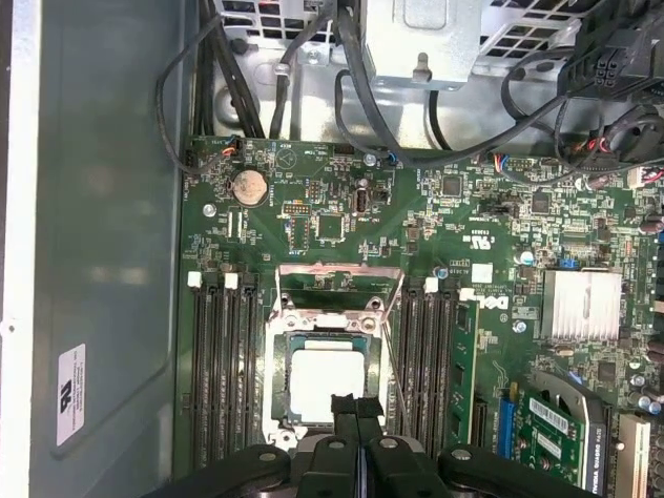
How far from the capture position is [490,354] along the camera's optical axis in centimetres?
26.5

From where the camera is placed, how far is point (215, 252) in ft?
0.830

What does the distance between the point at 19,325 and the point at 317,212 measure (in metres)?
0.175

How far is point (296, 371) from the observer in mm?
248

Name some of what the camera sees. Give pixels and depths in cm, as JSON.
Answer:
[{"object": "cpu", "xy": [325, 379], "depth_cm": 24.9}]

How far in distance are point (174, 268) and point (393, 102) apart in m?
0.173

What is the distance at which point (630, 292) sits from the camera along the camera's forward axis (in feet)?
0.885

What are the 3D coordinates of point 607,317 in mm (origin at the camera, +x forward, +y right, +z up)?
(260, 175, -44)

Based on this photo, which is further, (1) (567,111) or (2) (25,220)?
(1) (567,111)

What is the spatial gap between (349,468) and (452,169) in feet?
0.676

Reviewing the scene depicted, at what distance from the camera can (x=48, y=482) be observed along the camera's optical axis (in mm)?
129

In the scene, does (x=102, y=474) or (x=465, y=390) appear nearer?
(x=102, y=474)

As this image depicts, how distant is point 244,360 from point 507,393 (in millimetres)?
170

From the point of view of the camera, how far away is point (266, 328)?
0.253 m

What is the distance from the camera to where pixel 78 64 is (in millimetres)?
136

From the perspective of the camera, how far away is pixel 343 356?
0.821 ft

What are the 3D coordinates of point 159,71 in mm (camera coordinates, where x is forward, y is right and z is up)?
(211, -88, 90)

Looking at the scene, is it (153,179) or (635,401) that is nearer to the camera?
(153,179)
